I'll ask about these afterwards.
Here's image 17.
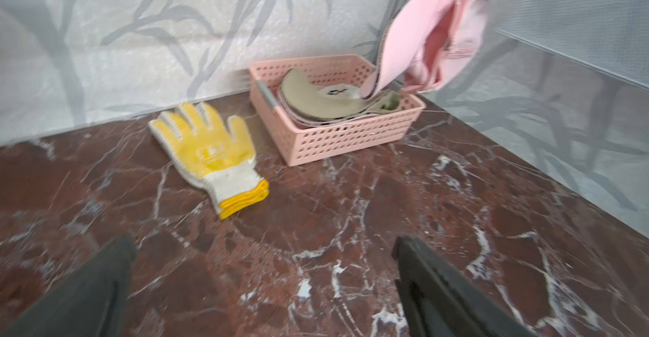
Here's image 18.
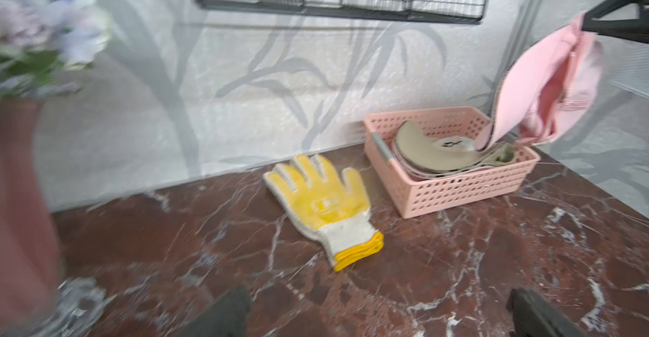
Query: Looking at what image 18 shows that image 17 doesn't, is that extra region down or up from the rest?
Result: Up.
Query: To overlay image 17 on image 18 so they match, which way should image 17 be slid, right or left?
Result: Right.
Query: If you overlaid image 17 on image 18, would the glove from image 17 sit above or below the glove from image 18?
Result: Above.
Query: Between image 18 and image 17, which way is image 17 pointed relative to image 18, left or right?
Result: Right.
